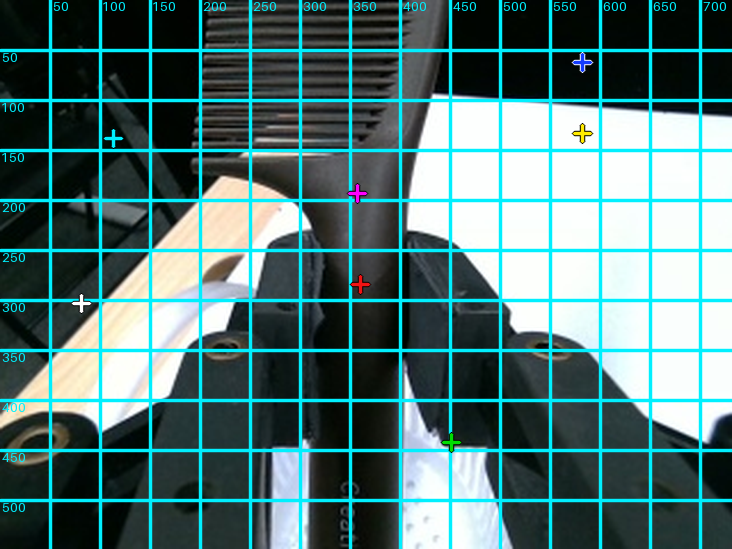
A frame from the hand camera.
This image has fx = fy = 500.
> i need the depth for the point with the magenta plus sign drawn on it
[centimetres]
Approximately 9.9 cm.
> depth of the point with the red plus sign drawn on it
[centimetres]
Roughly 9.9 cm.
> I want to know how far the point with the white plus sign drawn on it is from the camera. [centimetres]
Maybe 122.5 cm.
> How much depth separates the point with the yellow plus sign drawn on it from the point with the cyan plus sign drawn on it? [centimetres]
Looks like 56.9 cm.
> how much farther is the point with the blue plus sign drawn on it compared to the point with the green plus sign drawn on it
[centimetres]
Roughly 48.1 cm farther from the camera.
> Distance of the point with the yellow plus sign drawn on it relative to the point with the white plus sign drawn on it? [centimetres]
Around 123.8 cm.
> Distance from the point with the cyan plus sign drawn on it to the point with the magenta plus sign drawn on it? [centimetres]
approx 105.6 cm
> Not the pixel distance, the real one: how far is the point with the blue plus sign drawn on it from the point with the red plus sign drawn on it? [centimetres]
I get 57.7 cm.
